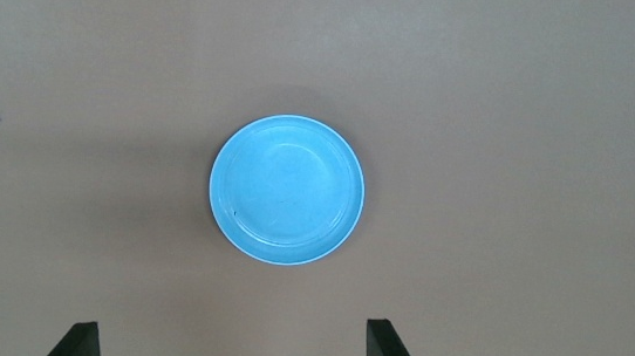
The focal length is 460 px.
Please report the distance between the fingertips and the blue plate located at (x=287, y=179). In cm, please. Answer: 43.7
